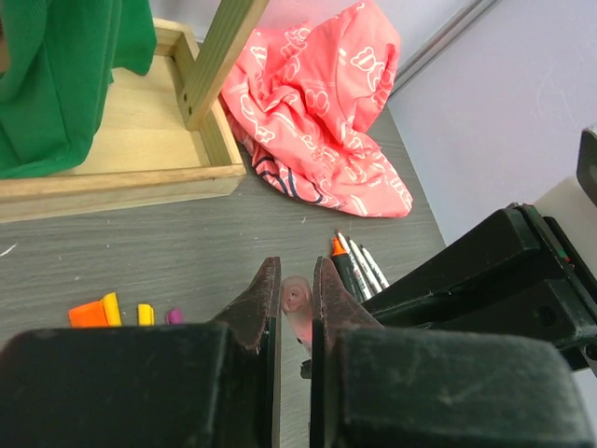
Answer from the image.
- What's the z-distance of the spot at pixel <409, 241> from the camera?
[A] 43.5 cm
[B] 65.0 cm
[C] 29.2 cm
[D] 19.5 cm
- B
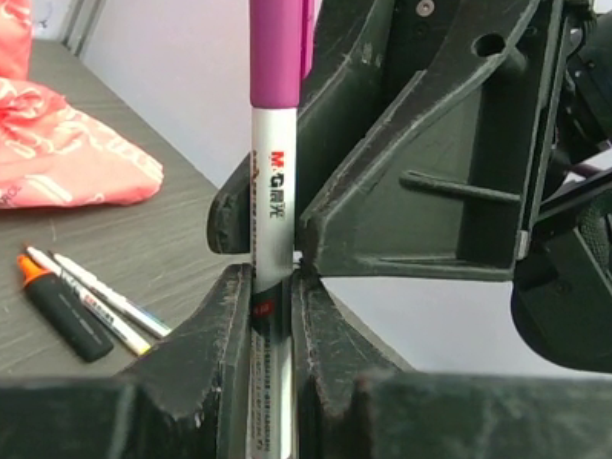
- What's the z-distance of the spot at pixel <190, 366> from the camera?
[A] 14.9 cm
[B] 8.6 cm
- B
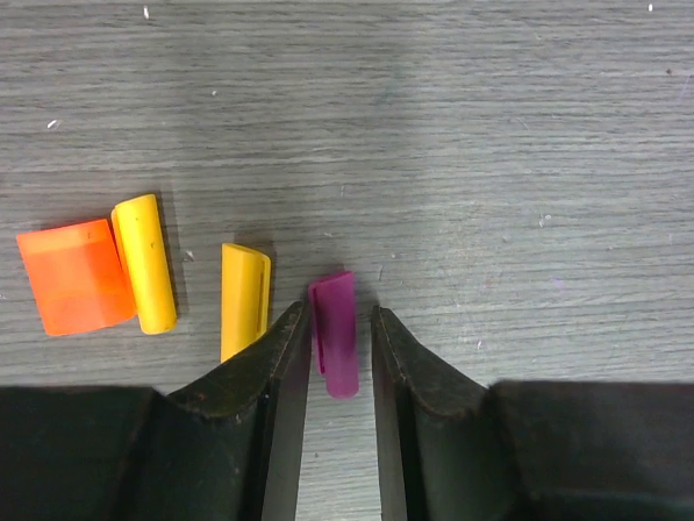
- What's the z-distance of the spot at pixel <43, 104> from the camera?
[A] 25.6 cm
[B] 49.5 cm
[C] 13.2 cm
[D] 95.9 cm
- C
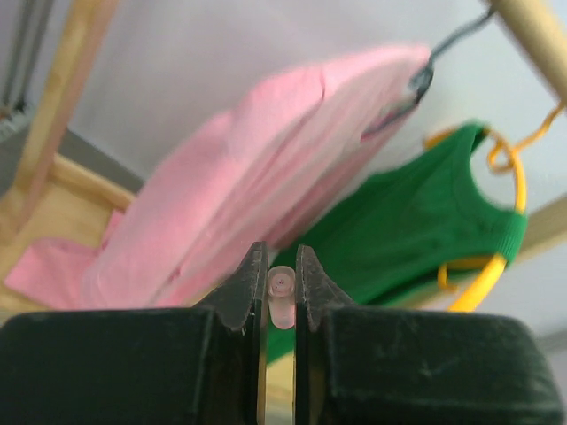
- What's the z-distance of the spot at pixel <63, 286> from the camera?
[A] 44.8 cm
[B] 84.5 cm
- A
